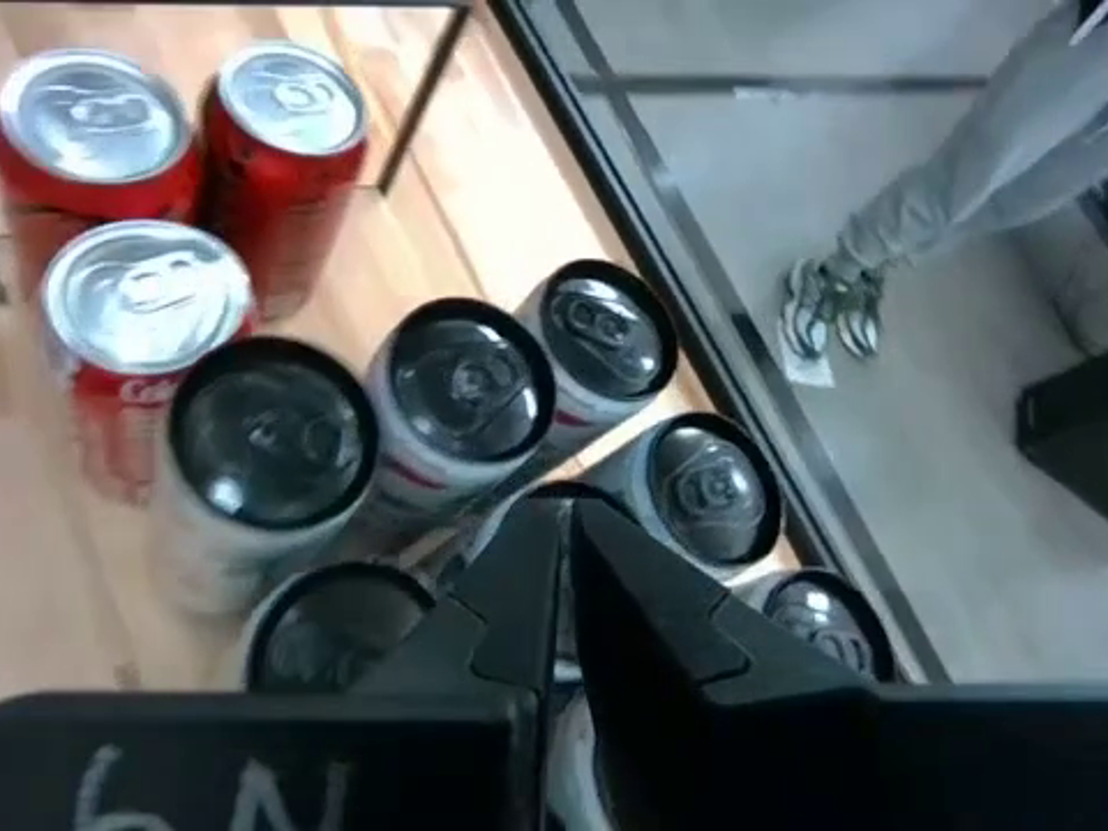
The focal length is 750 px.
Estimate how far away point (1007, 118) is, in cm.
141.0
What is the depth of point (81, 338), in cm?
21.2
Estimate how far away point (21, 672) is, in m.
0.312
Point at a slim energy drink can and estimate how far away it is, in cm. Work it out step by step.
Position in the image: (266, 465)
Edges: (159, 466), (366, 490)
Apparent size = sqrt((366 - 159)**2 + (490 - 466)**2) = 208 px
Actual size ~ 5.0 cm
Depth = focal length * actual size / apparent size = 750 * 5.0 / 208 = 18.0 cm
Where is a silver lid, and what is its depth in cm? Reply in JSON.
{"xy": [91, 116], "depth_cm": 23.7}
